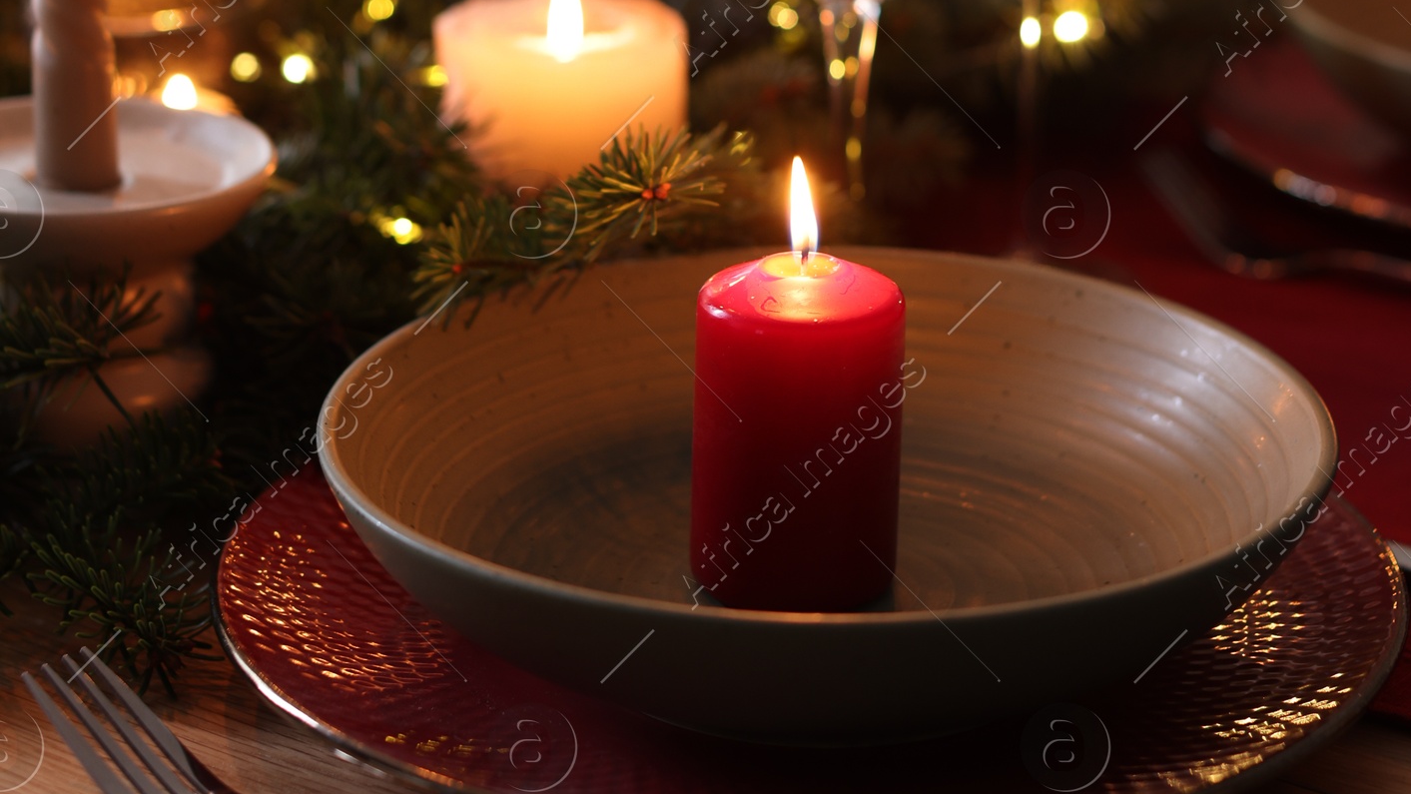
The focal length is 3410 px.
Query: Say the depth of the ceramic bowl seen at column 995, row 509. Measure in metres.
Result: From where the picture was taken, the ceramic bowl seen at column 995, row 509 is about 0.826 m away.
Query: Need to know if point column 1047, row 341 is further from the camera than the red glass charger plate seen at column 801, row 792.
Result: yes
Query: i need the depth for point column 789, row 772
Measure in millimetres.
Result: Along the camera's viewing axis, point column 789, row 772 is 737 mm out.
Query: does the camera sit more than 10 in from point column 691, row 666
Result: yes
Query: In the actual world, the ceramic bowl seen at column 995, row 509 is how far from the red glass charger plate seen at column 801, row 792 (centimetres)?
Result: The actual distance between the ceramic bowl seen at column 995, row 509 and the red glass charger plate seen at column 801, row 792 is close to 11.7 cm.
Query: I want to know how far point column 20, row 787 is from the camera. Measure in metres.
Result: The depth of point column 20, row 787 is 0.764 m.
